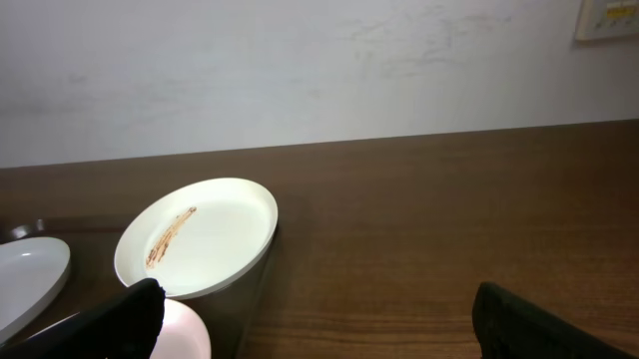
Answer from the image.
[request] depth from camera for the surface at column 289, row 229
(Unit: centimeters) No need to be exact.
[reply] 40 cm
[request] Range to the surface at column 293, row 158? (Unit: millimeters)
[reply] 585 mm
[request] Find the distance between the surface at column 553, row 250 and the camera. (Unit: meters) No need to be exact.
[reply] 0.32 m
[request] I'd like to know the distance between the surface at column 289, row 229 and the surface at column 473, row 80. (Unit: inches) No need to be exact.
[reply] 16 in
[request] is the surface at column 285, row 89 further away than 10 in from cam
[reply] Yes
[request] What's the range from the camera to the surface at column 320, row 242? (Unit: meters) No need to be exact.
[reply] 0.37 m
